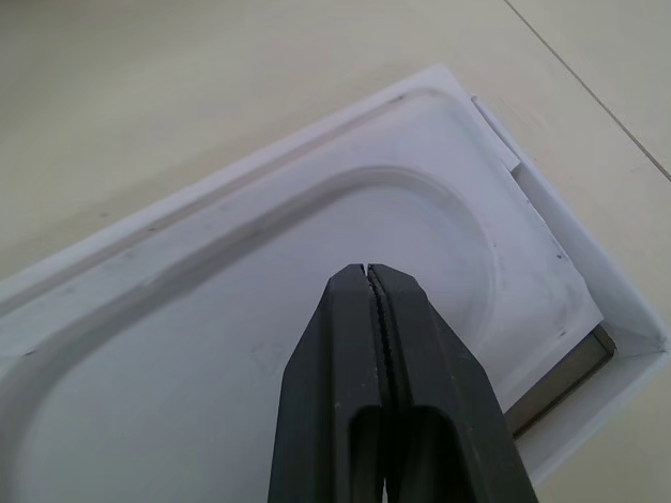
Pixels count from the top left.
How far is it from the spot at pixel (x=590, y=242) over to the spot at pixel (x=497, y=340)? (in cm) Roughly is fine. 5
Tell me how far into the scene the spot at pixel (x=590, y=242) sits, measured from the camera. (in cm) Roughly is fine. 12
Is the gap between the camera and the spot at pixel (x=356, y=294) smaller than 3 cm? no
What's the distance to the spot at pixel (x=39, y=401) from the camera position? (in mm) 84
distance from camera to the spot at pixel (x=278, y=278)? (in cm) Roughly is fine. 10
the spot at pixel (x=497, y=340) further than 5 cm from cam yes
